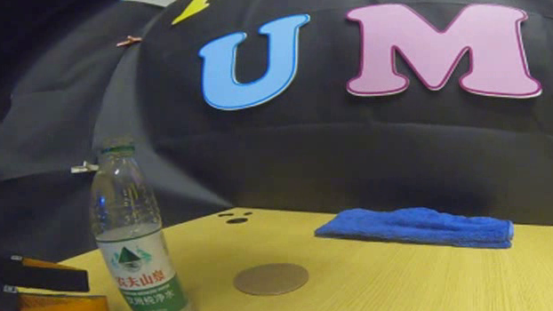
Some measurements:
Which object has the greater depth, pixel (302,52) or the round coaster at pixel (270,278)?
pixel (302,52)
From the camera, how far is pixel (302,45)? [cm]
about 66.1 centimetres
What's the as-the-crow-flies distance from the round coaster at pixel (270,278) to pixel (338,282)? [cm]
about 9.6 centimetres
